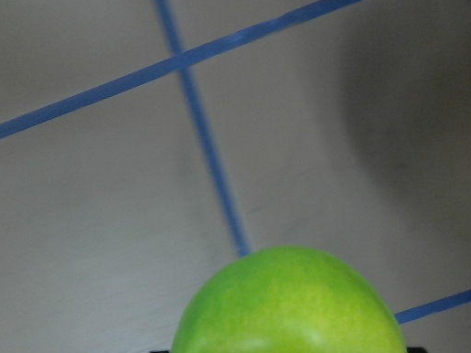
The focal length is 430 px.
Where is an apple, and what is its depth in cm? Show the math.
Position in the image: (288, 343)
Edges: (175, 338), (402, 338)
Size in the image = 402 - 175 = 227 px
True size ≈ 7.4 cm
Depth = focal length × true size / size in the image = 430 × 7.4 / 227 = 14.0 cm
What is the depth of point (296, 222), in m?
0.324
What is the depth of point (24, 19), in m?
0.298
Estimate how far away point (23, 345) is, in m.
0.340
